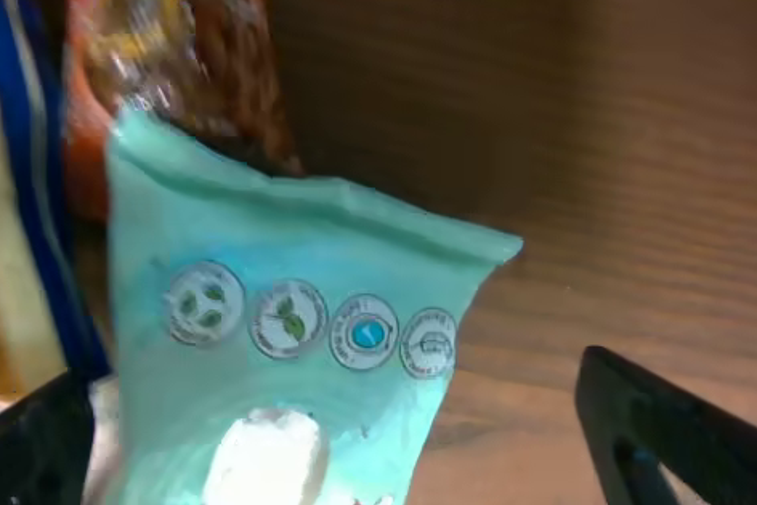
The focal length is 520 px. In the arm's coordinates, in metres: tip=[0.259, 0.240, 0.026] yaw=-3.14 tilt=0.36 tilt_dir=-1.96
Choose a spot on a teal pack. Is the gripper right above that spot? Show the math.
Teal pack: pixel (297, 282)
Spot straight below the gripper: (314, 396)
Offset right in the picture ≈ -0.004 m
Offset up in the picture ≈ 0.023 m
Picture right, in the arm's axes = (cos(yaw), sin(yaw)) = (cos(-3.14), sin(-3.14)) = (-1.000, -0.002)
Picture up, in the arm's axes = (-sin(yaw), cos(yaw)) = (0.002, -1.000)
Move = offset right * picture right + offset up * picture up = -0.004 * (-1.000, -0.002) + 0.023 * (0.002, -1.000) = (0.004, -0.023) m
New position = tip + move = (0.259, 0.240) + (0.004, -0.023) = (0.263, 0.217) m
Length of the move = sqrt(0.004^2 + (-0.023)^2) = 0.023 m
Lined up (within 0.02 m)? 0.023 >= 0.02, so no
